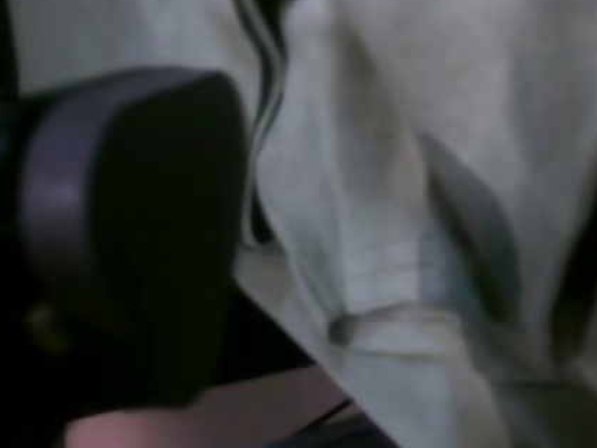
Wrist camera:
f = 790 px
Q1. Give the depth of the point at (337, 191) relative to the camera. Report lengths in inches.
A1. 8

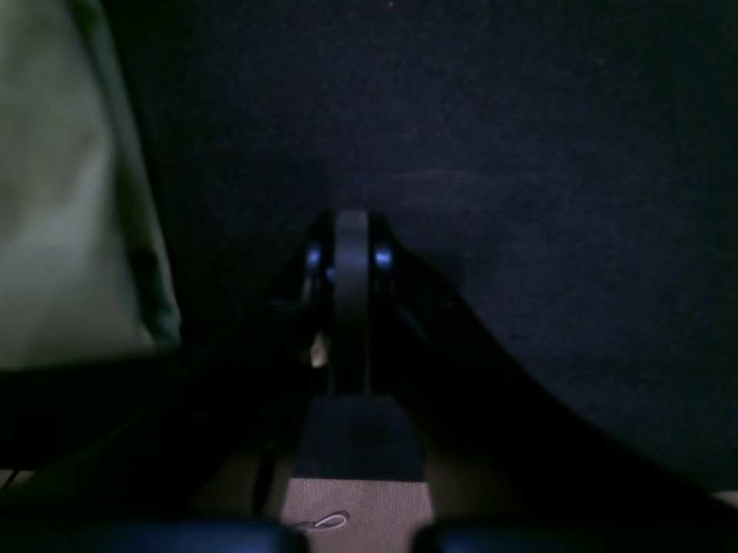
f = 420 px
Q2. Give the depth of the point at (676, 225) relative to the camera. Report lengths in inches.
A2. 6

